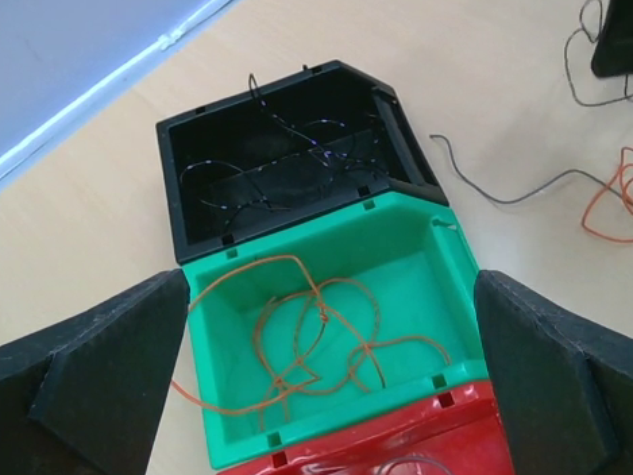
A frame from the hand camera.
The scene depth at the spot at (232, 209) is 41.9 centimeters.
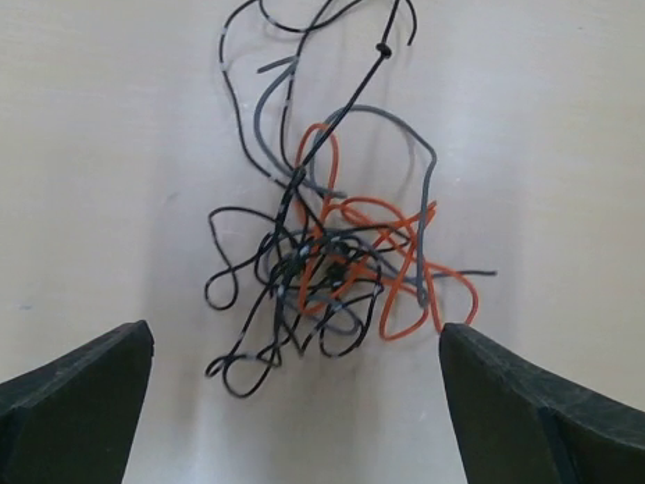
The scene depth at the spot at (563, 278) is 21.4 centimeters.
